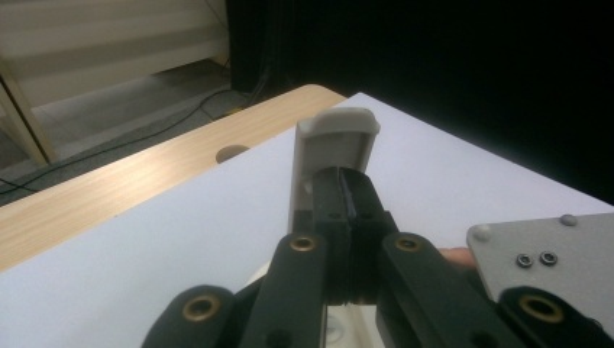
The spot at pixel <93, 209> is at a depth of 317 millimeters.
The distance between the camera and the spot at pixel <445, 70> comes out to 834 millimeters.
The spot at pixel <235, 76> appears at a camera distance of 1696 millimeters.
